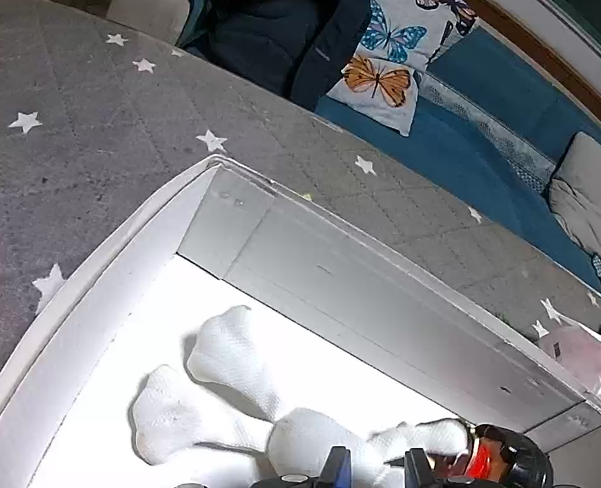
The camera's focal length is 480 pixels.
Measured from the camera, the point at (89,447) is 6.8 in away.
Measured from the camera, the point at (109,468) is 6.7 in away.
Measured from the camera, the point at (541,362) is 9.6 in away.
Measured from the camera, the point at (507,258) is 18.5 in away.
